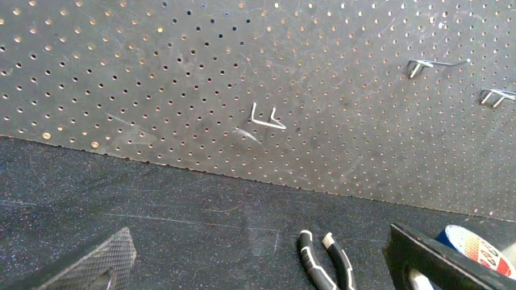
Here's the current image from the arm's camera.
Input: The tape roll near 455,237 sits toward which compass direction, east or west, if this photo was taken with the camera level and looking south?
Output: west
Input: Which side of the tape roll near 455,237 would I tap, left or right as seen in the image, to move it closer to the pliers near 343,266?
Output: right
